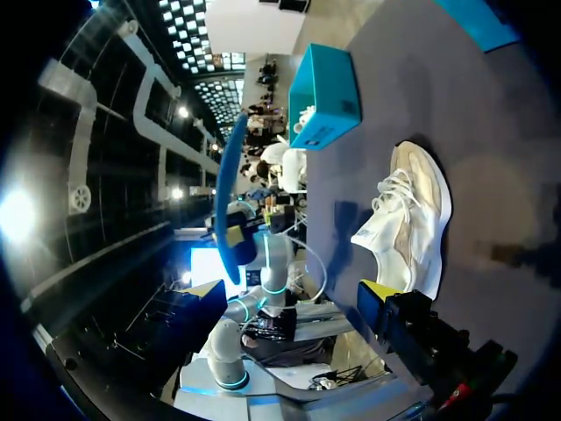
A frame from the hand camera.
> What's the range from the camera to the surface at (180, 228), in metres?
6.012 metres
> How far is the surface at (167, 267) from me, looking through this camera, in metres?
5.156 metres
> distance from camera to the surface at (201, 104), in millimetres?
6106 millimetres
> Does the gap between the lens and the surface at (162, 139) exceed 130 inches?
Yes
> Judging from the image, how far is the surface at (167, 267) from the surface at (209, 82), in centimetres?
716.9 centimetres
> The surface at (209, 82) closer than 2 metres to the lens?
No
